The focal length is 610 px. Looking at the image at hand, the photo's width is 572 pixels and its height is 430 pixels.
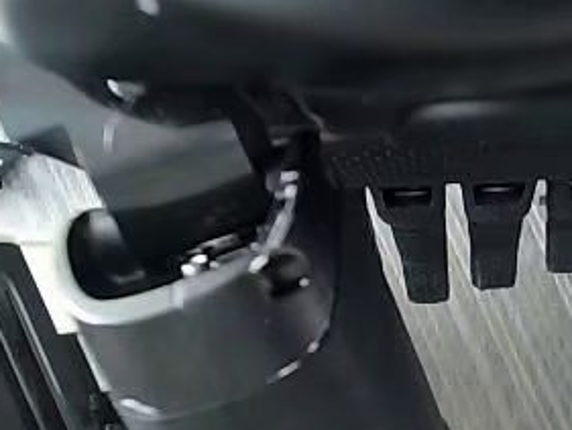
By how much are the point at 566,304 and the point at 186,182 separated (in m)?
0.568

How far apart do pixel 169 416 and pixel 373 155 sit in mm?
37

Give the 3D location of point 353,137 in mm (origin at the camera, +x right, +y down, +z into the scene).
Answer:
(7, -8, 65)

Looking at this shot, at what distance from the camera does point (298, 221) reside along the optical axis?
0.066m

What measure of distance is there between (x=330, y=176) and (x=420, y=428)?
0.120ft

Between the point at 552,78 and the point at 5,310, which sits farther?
the point at 5,310

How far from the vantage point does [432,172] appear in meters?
0.070

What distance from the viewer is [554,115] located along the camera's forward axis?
57 mm

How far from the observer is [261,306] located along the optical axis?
65 mm

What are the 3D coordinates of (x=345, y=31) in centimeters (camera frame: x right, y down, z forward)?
(0.5, -1.4, 5.1)

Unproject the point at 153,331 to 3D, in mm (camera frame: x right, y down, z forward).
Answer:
(-13, 12, 66)

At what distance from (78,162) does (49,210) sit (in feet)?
3.013

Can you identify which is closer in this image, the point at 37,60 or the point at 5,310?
the point at 37,60

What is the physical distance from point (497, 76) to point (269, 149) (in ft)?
0.081

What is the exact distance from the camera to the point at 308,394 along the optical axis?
69 millimetres

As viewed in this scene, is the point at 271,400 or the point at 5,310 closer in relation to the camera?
the point at 271,400

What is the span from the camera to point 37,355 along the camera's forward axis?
0.369m

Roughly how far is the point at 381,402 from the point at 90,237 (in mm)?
38

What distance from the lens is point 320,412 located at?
0.228 feet

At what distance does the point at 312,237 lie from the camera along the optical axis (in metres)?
0.067

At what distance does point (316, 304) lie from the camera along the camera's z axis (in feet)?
0.219
